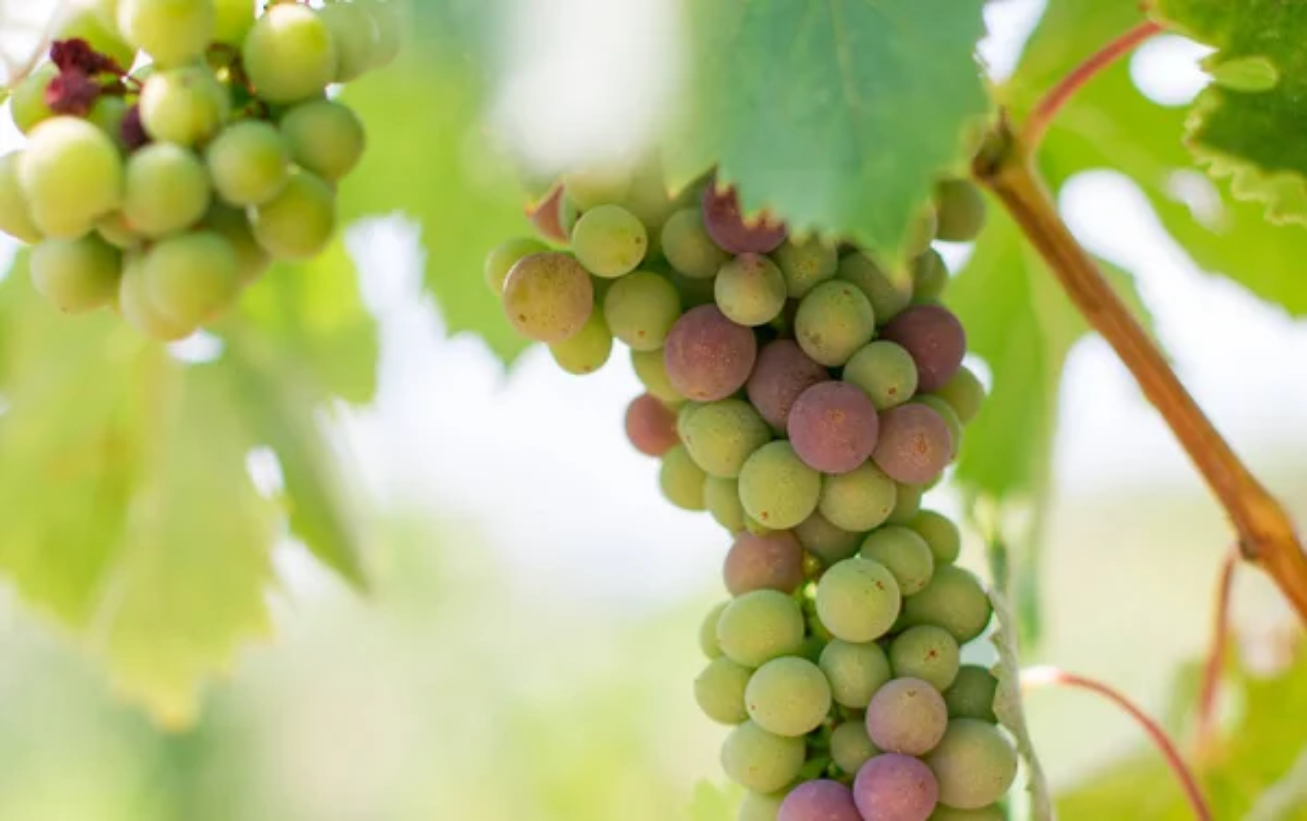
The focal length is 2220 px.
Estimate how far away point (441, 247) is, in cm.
45.2
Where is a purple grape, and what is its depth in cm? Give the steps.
Position in the image: (709, 353)
Edge pixels: (689, 310), (726, 395)
Apparent size = sqrt((726 - 689)^2 + (395 - 310)^2) = 93 px
Physical size: about 1.3 cm
Depth = focal length * physical size / apparent size = 2220 * 1.3 / 93 = 31.0 cm
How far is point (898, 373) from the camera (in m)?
0.312
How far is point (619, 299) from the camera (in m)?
0.318
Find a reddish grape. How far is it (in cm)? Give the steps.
Position in the image: (833, 427)
Edge pixels: (828, 382), (837, 473)
Apparent size = sqrt((837 - 828)^2 + (473 - 382)^2) = 91 px
Physical size: about 1.3 cm
Depth = focal length * physical size / apparent size = 2220 * 1.3 / 91 = 31.7 cm
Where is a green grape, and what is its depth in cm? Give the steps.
Position in the image: (70, 177)
Edge pixels: (68, 118), (70, 238)
Apparent size = sqrt((70 - 68)^2 + (238 - 118)^2) = 120 px
Physical size: about 1.6 cm
Depth = focal length * physical size / apparent size = 2220 * 1.6 / 120 = 29.6 cm
